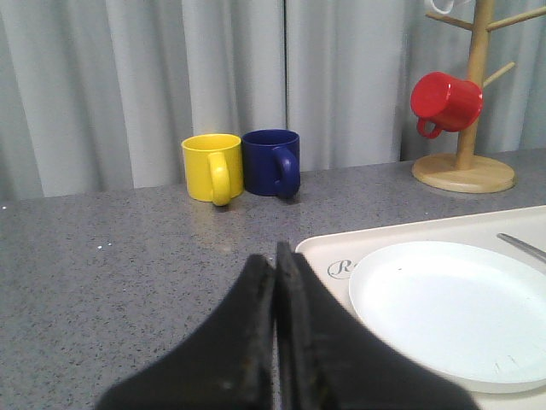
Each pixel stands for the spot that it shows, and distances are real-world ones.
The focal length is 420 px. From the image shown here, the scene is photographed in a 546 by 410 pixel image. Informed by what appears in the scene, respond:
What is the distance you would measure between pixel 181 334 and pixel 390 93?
511mm

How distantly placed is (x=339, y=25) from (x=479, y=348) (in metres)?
0.494

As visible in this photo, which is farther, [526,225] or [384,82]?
[384,82]

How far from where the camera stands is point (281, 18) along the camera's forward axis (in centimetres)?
62.8

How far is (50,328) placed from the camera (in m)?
0.378

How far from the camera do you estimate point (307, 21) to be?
630 mm

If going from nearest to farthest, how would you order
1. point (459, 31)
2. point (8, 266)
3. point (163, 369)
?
point (163, 369), point (8, 266), point (459, 31)

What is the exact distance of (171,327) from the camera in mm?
371

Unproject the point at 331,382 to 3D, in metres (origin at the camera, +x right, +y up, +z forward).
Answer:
(0.008, -0.028, 0.060)

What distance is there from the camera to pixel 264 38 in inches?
24.80

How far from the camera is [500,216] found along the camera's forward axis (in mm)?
520

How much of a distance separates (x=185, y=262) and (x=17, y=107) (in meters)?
0.379

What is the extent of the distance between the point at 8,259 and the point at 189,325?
0.876 ft

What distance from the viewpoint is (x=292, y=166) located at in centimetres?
57.5

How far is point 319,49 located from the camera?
0.653 meters

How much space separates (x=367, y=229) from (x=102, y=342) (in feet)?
1.049

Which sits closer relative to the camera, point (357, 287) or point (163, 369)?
point (163, 369)

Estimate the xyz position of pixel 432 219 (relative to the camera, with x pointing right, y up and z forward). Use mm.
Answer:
(204, -43, 542)

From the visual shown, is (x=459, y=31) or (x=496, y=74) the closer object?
(x=496, y=74)

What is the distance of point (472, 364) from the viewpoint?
31.7 centimetres

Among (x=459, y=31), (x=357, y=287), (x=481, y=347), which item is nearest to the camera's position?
(x=481, y=347)

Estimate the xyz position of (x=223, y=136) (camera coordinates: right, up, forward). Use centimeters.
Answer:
(-8.0, 7.9, 66.1)

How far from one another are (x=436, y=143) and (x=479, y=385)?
0.529 metres
